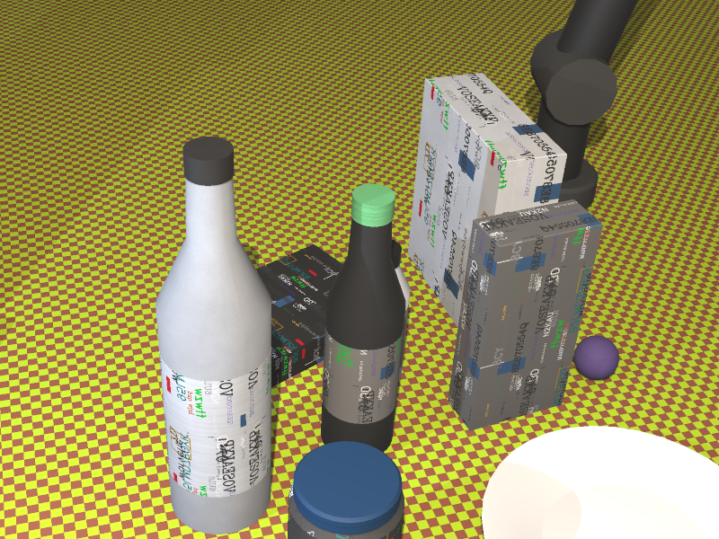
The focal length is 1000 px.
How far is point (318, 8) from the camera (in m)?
1.620
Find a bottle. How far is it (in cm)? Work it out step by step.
Location: (215, 357)
Opposite edges: (158, 335), (270, 335)
Span in pixels = 270 - 158 = 112 px
Physical span ≈ 7.3 cm
Depth = focal length * physical span / span in pixels = 1000 * 7.3 / 112 = 65.2 cm
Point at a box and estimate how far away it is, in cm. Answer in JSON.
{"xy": [473, 174], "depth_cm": 86.9}
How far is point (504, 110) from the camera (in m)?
0.890
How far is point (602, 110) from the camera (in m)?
1.065
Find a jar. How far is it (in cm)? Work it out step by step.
Location: (346, 494)
Opposite edges: (289, 490), (402, 490)
Span in pixels = 402 - 289 = 113 px
Physical span ≈ 7.2 cm
Depth = focal length * physical span / span in pixels = 1000 * 7.2 / 113 = 63.7 cm
